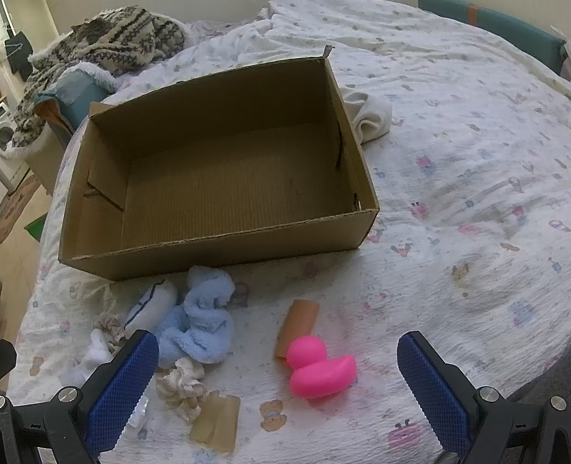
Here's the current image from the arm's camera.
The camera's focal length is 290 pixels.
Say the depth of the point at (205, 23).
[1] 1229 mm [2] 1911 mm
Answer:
1
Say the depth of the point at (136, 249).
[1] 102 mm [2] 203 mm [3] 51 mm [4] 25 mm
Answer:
2
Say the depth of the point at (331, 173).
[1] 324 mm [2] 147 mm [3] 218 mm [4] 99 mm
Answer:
1
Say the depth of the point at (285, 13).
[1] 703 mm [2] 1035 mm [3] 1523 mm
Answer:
2
